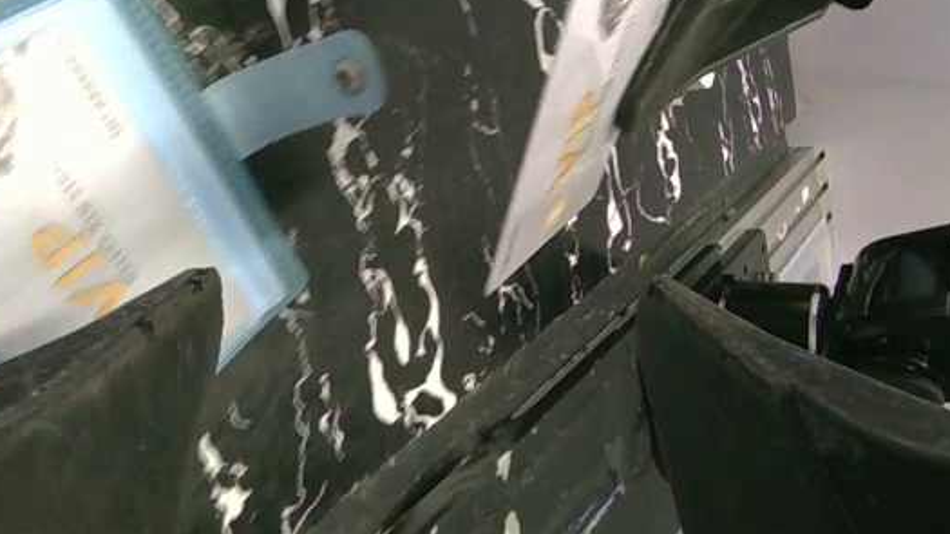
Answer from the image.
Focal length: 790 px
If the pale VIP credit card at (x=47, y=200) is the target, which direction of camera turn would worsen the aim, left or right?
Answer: Right.
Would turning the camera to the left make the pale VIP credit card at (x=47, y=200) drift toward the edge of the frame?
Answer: No.
